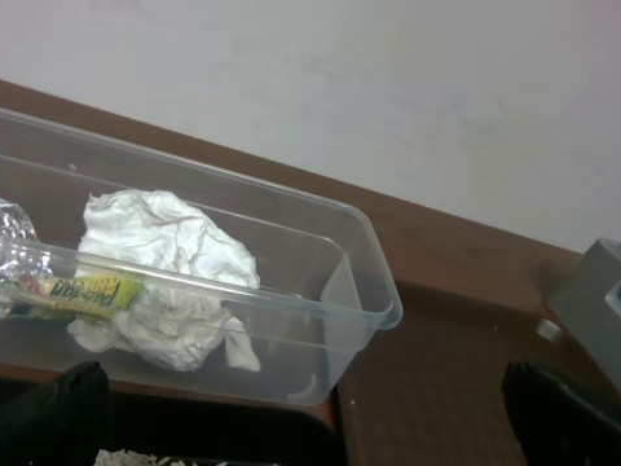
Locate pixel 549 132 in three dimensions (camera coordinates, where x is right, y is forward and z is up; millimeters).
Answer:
(355, 627, 149)

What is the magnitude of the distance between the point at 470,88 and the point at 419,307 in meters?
0.335

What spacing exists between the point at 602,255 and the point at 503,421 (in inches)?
10.51

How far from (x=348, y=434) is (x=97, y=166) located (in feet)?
0.838

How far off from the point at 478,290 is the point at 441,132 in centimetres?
24.2

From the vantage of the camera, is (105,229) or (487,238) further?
(487,238)

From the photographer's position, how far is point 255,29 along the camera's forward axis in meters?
0.528

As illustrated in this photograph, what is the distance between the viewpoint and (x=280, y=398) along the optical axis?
275 mm

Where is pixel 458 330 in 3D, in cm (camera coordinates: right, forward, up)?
(14.8, 42.1, -9.8)

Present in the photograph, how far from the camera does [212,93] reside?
566 mm

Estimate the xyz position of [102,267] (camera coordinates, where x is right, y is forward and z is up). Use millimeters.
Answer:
(-99, 197, -16)

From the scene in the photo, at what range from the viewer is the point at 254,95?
1.872ft

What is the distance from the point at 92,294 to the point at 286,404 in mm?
144

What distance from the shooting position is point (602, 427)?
6.7 centimetres

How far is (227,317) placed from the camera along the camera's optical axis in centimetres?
22.5

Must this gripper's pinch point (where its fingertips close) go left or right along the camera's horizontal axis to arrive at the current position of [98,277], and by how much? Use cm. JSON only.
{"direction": "left", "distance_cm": 10.1}

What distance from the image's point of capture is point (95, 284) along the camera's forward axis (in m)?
0.205

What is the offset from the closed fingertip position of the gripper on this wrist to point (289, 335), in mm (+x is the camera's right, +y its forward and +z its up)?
(-10, 141, -24)

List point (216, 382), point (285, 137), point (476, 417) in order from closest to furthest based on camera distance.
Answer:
point (216, 382) → point (476, 417) → point (285, 137)

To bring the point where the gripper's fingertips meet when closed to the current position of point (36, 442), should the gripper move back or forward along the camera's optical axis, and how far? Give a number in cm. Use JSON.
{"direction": "back", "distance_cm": 2.5}

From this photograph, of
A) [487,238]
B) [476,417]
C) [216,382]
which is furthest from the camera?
[487,238]

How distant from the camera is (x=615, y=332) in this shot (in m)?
0.446

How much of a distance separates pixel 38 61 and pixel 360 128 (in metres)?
0.434

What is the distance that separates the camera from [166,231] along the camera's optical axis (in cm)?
31.1

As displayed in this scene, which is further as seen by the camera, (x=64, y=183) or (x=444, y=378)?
(x=444, y=378)

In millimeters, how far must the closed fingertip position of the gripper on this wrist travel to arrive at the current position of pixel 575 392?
54

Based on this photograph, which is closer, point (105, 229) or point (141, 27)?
point (105, 229)
